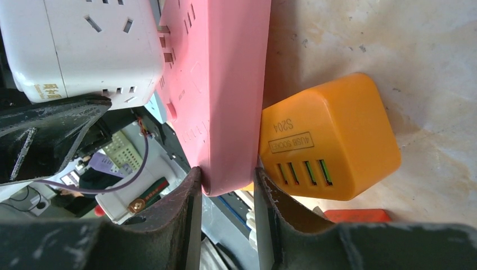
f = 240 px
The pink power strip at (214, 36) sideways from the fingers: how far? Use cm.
0.6 to the left
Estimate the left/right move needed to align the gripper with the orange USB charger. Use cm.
4.0 to the right
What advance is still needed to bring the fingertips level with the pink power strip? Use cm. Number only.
1.4
